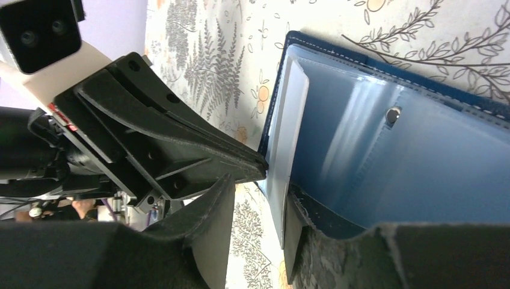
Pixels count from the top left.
> Relative to where the hand is now, is the card holder at (396, 155) left or right?
right
> Please report the distance between the lens and the card holder at (396, 155). Report lengths in cm.
10.2 cm
